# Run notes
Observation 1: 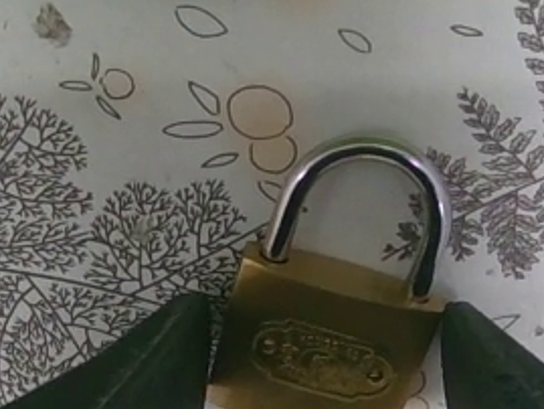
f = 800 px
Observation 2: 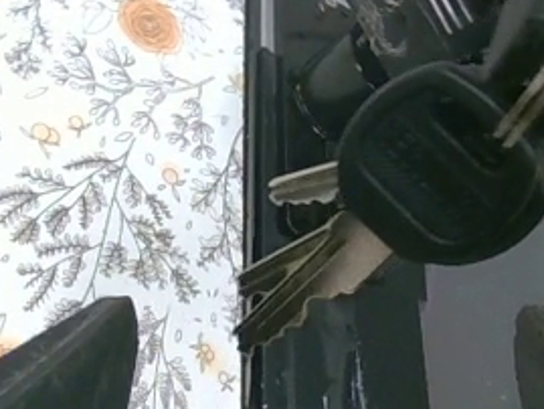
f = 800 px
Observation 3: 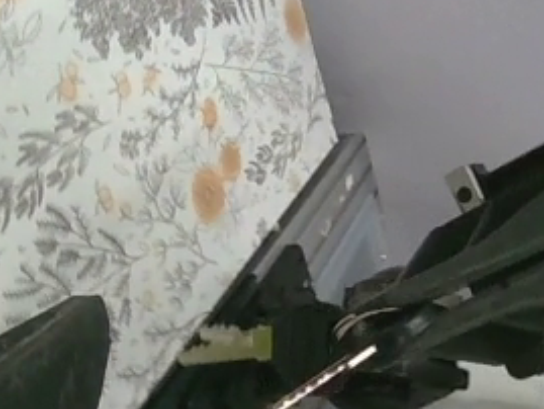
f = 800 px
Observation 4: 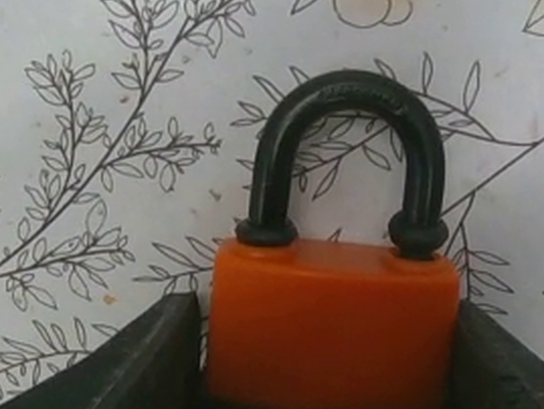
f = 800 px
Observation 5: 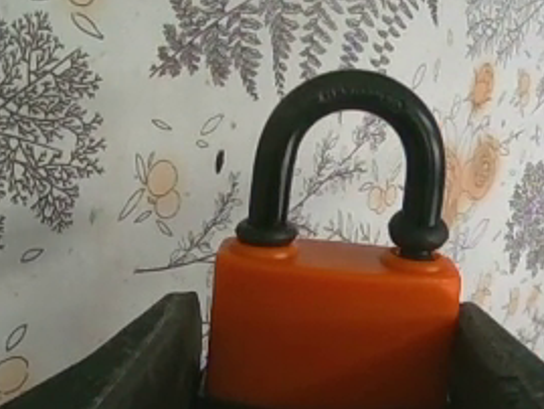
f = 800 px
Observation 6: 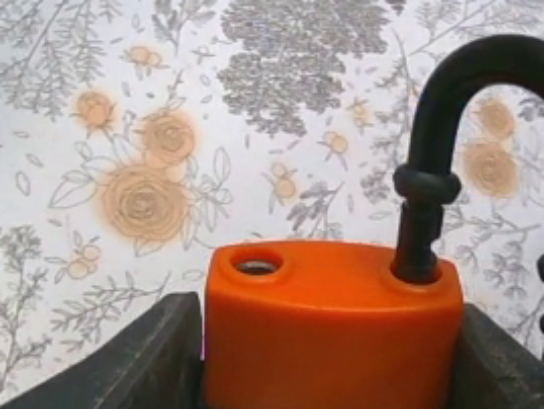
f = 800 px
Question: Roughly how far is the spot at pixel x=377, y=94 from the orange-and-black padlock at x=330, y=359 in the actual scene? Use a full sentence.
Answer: The 3D distance between the spot at pixel x=377, y=94 and the orange-and-black padlock at x=330, y=359 comes to 0.375 m.

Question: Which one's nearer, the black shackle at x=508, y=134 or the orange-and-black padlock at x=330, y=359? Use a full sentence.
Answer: Of the black shackle at x=508, y=134 and the orange-and-black padlock at x=330, y=359, the lower depth value goes to the orange-and-black padlock.

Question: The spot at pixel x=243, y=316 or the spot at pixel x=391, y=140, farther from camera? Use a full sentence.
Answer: From the camera's viewpoint, the farther of the spot at pixel x=243, y=316 and the spot at pixel x=391, y=140 is the spot at pixel x=391, y=140.

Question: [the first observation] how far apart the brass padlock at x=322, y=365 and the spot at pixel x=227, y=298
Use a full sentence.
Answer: The real-world distance between the brass padlock at x=322, y=365 and the spot at pixel x=227, y=298 is approximately 0.022 m.

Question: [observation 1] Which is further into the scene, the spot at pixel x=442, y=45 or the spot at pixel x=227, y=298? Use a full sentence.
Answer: Given the spot at pixel x=442, y=45 and the spot at pixel x=227, y=298, the farther one from the lens is the spot at pixel x=227, y=298.

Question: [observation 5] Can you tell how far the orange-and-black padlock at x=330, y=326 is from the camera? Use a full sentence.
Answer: The distance from the camera to the orange-and-black padlock at x=330, y=326 is 0.128 m.

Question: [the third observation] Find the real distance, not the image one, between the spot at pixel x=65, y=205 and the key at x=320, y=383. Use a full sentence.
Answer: The distance of the spot at pixel x=65, y=205 from the key at x=320, y=383 is about 0.238 m.

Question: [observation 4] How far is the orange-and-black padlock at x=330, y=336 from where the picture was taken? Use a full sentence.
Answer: The range from the camera to the orange-and-black padlock at x=330, y=336 is 0.128 m.

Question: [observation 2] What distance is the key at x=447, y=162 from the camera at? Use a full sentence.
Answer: The key at x=447, y=162 lies at roughly 0.091 m from the camera.

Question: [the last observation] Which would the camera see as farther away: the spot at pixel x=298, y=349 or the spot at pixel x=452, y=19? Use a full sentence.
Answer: Ranking the spot at pixel x=298, y=349 and the spot at pixel x=452, y=19 by depth, the farther comes out as the spot at pixel x=452, y=19.

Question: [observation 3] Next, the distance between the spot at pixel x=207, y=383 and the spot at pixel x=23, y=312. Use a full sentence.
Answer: The spot at pixel x=207, y=383 and the spot at pixel x=23, y=312 are 0.160 m apart.

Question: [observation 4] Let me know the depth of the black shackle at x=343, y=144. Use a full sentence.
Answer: Seen from the camera, the black shackle at x=343, y=144 lies at a depth of 0.141 m.

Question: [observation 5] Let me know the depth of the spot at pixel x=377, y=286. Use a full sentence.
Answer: Measured from the camera, the spot at pixel x=377, y=286 is 0.128 m away.

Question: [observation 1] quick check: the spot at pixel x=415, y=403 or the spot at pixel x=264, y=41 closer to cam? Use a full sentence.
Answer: Of the two, the spot at pixel x=415, y=403 and the spot at pixel x=264, y=41, the one nearest the camera is the spot at pixel x=264, y=41.

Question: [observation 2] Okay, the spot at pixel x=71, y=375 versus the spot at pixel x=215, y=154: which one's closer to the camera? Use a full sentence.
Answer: Between the spot at pixel x=71, y=375 and the spot at pixel x=215, y=154, the one closer to the camera is the spot at pixel x=71, y=375.

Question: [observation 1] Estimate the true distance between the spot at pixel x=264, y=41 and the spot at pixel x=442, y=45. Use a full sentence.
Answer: Between the spot at pixel x=264, y=41 and the spot at pixel x=442, y=45, the distance is 0.029 m.

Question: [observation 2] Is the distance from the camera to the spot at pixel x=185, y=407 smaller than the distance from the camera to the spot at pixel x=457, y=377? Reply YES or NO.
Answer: YES

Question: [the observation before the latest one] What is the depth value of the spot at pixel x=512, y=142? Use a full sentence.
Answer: Seen from the camera, the spot at pixel x=512, y=142 lies at a depth of 0.378 m.

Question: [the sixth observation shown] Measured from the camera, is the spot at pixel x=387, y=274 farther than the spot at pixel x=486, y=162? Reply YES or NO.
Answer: NO

